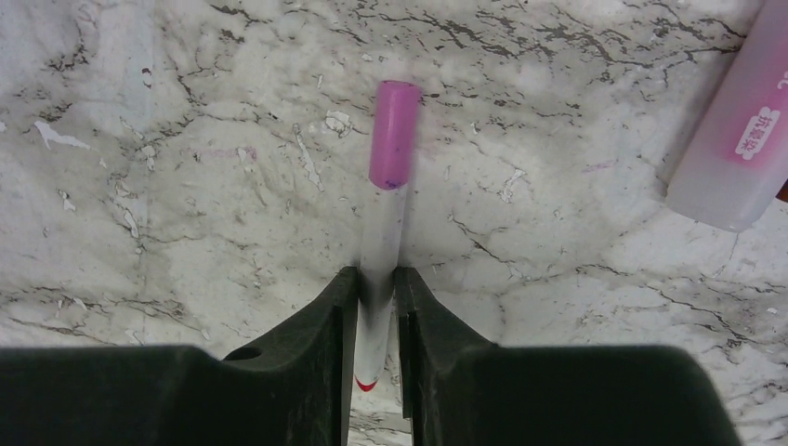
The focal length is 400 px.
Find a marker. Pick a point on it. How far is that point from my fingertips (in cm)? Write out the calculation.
Where the fingertips would meet: pixel (378, 275), depth ≈ 14.9 cm
Marker: pixel (381, 231), depth ≈ 13.7 cm
Ahead = object depth − fingertip depth = 13.7 − 14.9 = -1.2 cm
Right of the fingertips ≈ 0.2 cm
Down from the fingertips ≈ -1.6 cm
Distance = √(ahead² + right² + down²) = √((-1.2)² + 0.2² + (-1.6)²) = 2.0 cm
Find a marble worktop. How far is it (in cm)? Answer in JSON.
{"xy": [186, 186], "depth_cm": 14.1}
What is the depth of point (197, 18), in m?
0.115
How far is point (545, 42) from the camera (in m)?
0.111
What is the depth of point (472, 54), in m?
0.113
